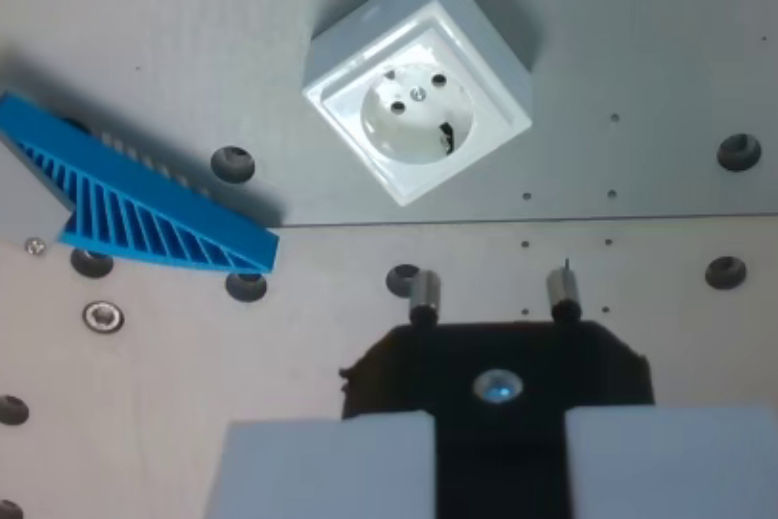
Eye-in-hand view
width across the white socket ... 7.0 cm
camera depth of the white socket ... 42.6 cm
